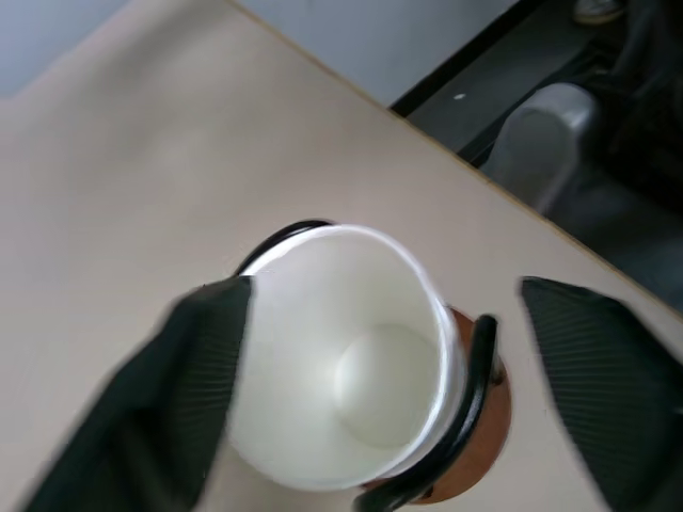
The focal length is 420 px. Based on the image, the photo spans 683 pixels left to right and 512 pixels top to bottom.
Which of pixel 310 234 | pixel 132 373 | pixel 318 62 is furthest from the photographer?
pixel 318 62

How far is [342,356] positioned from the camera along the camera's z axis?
190 mm

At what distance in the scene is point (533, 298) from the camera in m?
0.096

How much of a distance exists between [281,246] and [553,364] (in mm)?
89

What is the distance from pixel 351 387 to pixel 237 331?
0.360 feet

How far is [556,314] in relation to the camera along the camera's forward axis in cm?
8.7

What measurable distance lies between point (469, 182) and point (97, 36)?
1.537 ft

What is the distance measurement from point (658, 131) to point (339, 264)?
341mm

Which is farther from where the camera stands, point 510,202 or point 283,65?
point 283,65

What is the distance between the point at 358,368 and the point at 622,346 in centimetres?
13.0

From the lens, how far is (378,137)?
0.302 meters

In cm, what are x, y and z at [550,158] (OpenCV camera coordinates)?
(19.5, -9.4, 39.1)

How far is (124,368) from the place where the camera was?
6.4cm

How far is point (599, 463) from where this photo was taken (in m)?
0.072

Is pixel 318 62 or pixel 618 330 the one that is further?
pixel 318 62

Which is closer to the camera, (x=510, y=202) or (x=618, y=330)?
(x=618, y=330)

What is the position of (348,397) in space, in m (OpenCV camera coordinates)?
(0.003, 0.061, 0.184)

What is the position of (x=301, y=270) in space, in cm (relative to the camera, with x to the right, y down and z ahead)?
(-1.5, 0.4, 15.2)

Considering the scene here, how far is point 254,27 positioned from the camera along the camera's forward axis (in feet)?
1.302

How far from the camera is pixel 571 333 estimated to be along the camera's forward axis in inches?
3.20

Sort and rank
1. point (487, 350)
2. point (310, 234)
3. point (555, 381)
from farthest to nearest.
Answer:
1. point (310, 234)
2. point (487, 350)
3. point (555, 381)

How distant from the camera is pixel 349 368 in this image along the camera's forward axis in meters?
0.189
